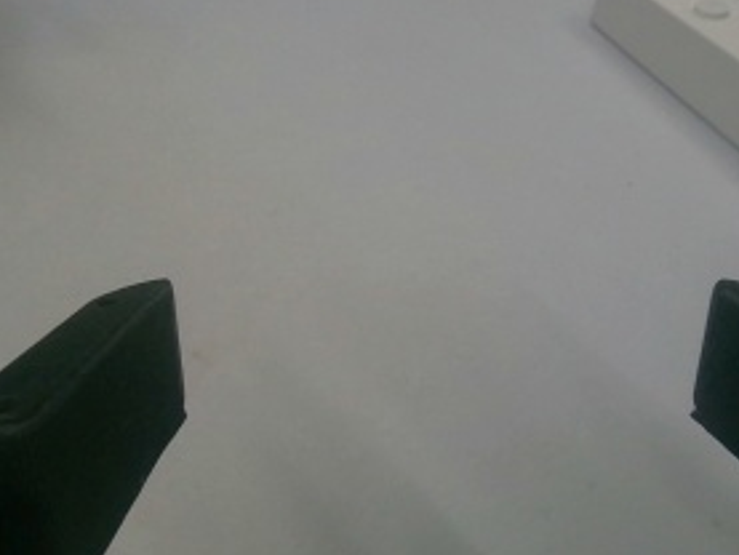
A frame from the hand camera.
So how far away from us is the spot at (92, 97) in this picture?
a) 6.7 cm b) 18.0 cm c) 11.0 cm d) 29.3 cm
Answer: d
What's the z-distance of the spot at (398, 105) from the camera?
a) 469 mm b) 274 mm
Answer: b
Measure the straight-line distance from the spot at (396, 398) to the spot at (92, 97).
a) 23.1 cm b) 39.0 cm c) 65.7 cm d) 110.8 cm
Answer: a
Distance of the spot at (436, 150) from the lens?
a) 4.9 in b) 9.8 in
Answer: b
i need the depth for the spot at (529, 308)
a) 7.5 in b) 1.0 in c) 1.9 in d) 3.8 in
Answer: a
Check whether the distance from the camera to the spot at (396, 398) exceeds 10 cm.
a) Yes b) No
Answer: a
